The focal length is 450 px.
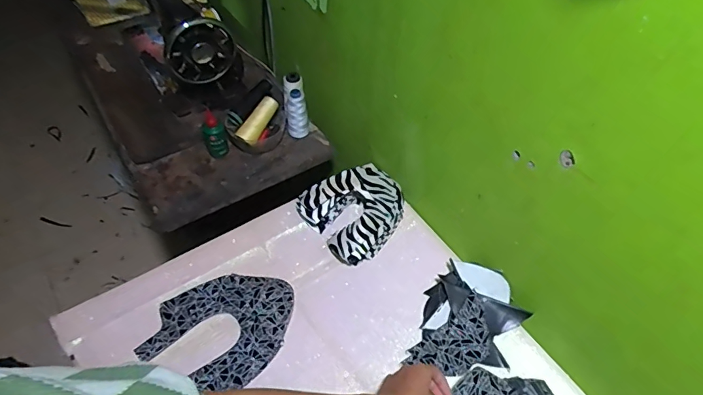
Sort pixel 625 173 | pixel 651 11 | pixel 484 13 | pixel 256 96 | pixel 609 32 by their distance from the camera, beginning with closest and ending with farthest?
pixel 651 11 → pixel 609 32 → pixel 625 173 → pixel 484 13 → pixel 256 96

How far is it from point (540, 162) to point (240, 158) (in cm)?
64.0

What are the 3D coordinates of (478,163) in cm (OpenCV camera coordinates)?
(19.1, -5.1, 66.9)

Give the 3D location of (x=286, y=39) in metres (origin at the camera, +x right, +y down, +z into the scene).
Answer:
(-0.158, -0.390, 1.119)

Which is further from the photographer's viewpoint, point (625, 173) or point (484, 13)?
point (484, 13)

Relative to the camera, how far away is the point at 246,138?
3.194 ft

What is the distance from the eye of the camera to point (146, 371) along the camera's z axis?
0.347m

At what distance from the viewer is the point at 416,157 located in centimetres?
82.5

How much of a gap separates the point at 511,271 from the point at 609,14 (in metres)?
0.432

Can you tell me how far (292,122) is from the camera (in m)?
1.002

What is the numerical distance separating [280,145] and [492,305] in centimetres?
56.9

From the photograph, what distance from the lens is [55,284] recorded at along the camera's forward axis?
1.657 meters

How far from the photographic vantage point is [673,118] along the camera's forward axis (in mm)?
403

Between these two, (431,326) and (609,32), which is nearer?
(609,32)

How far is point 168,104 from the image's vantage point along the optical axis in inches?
42.04

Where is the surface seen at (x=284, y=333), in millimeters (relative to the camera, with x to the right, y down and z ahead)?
(-106, 218, 733)

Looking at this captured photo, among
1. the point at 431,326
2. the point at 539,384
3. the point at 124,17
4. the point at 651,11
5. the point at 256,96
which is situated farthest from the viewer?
the point at 124,17

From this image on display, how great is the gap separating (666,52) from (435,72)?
0.339 m

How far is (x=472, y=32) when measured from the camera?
22.66 inches

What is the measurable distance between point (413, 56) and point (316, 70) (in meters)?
0.415

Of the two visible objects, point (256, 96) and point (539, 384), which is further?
point (256, 96)

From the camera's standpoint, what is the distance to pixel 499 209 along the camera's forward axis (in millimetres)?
686

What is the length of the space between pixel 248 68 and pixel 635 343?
0.976 metres
